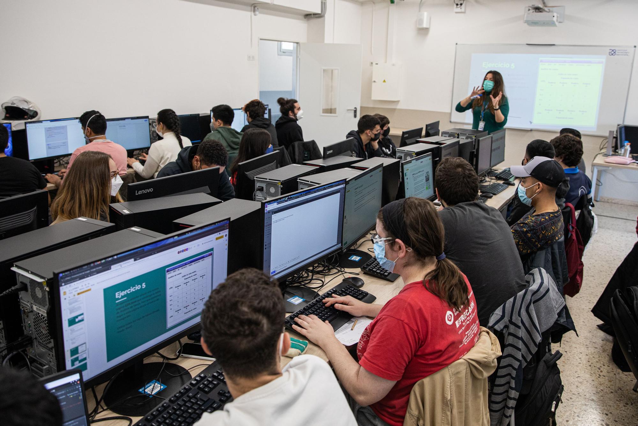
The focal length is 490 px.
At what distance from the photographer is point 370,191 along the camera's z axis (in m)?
2.72

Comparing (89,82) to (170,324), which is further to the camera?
(89,82)

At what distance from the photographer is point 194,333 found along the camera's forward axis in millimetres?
1746

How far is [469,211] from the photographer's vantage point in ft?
7.14

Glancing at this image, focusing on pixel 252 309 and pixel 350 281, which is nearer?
pixel 252 309

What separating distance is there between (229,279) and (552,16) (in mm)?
6708

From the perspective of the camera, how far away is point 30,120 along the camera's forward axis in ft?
14.1

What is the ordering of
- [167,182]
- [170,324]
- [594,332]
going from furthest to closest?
[594,332]
[167,182]
[170,324]

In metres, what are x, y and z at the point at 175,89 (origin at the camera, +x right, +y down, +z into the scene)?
(-1.67, -1.44, 5.73)

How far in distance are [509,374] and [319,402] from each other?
1.11m

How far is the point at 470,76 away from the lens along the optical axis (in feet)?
24.5

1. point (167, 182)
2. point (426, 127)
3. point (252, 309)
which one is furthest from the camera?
point (426, 127)

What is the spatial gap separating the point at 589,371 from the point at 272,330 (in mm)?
2750

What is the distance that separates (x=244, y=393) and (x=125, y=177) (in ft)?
12.6

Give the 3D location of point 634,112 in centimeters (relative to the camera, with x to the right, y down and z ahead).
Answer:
(422, -134, 658)

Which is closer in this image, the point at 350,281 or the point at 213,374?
the point at 213,374

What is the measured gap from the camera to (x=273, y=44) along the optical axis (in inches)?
341

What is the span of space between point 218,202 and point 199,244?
571 mm

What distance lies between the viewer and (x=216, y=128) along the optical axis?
478 centimetres

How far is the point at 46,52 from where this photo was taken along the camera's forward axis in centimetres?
448

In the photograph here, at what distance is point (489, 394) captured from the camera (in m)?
1.97

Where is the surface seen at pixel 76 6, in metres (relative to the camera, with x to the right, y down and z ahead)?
(-2.29, -1.94, 4.64)

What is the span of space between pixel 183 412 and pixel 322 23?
6.96 metres
